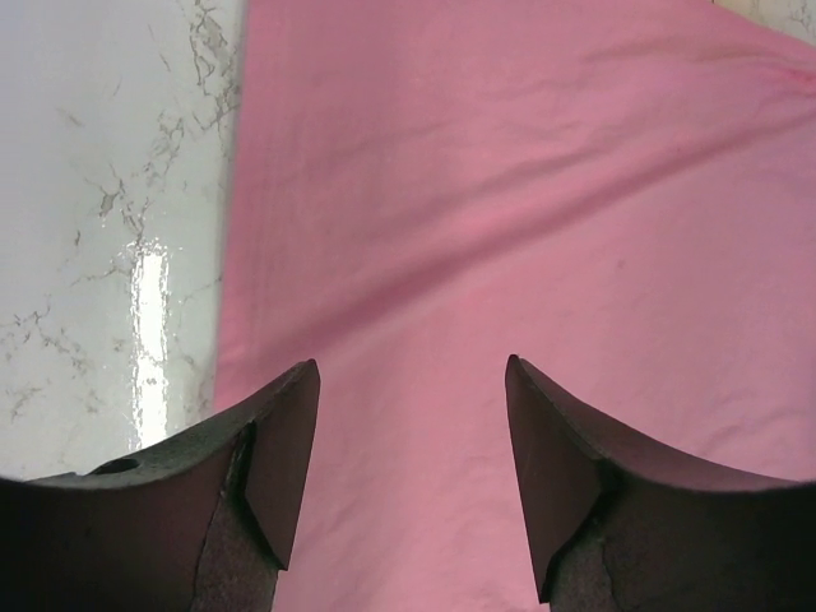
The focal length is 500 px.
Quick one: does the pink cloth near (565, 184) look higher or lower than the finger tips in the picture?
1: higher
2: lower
1: higher
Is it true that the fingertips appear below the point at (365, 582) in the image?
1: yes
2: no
2: no
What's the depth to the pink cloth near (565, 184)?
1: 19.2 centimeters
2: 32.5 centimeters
2: 32.5 centimeters
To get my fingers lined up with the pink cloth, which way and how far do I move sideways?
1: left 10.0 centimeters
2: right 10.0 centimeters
2: right 10.0 centimeters
